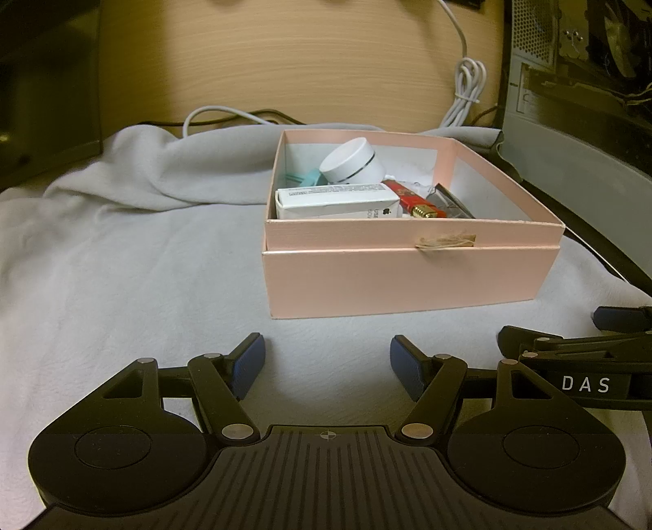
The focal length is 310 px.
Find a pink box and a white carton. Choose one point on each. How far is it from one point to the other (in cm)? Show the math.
Pink box: pixel (408, 277), depth: about 17.3 cm
White carton: pixel (338, 202), depth: about 16.6 cm
Difference in the image plane: about 5.8 cm
Depth difference = 17.3 - 16.6 = 0.7 cm
Total distance = sqrt(difference in the image plane^2 + depth difference^2) = sqrt(5.8^2 + 0.7^2) = 5.8 cm
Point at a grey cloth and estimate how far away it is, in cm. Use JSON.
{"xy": [122, 265], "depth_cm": 21.9}
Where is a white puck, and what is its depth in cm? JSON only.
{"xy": [353, 161], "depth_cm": 26.5}
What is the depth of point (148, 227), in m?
0.269
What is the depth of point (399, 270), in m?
0.168
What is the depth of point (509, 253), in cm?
16.9
